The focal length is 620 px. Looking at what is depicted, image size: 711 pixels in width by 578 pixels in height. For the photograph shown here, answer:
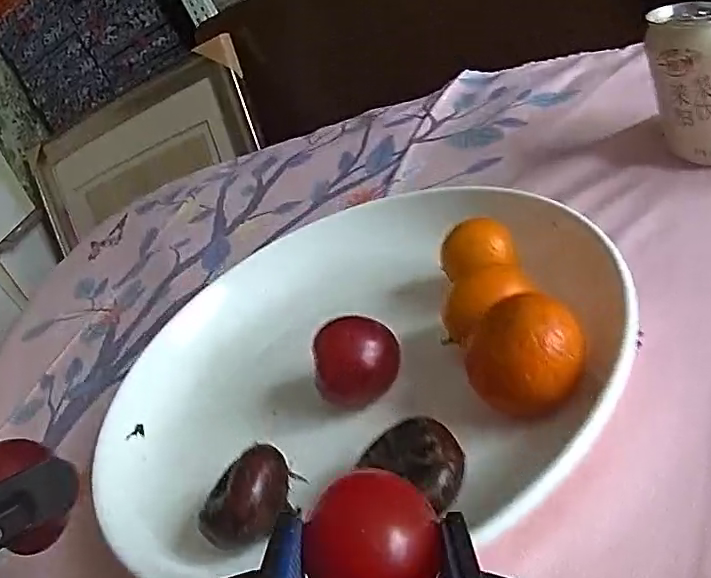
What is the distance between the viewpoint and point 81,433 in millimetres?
368

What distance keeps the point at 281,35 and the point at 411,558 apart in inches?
47.30

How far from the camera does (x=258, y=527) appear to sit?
210mm

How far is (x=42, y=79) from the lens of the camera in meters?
1.429

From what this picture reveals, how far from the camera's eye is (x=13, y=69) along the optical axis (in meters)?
1.434

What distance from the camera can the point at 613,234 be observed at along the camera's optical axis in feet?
1.003

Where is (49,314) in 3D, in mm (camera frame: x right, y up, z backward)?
(-308, -18, -568)

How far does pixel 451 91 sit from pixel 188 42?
96.4 cm

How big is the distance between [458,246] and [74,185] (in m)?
1.362

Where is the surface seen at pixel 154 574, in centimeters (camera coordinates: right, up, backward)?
(-7.5, -10.2, -19.9)

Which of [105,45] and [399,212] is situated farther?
[105,45]

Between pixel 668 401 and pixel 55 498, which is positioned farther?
pixel 668 401

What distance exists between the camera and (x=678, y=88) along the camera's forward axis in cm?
30.4

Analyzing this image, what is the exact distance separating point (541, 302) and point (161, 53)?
1354 mm

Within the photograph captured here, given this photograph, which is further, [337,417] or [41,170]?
[41,170]

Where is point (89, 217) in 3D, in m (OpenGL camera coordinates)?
(-0.658, 0.193, -1.430)

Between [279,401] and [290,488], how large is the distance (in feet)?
0.193

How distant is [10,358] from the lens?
52.3 centimetres

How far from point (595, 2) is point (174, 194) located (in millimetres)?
787

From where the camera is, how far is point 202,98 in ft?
3.980

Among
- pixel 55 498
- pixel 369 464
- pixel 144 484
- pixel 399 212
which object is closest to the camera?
pixel 55 498

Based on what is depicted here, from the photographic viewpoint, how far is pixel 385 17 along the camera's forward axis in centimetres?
108.2

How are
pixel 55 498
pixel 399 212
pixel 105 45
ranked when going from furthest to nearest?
pixel 105 45, pixel 399 212, pixel 55 498
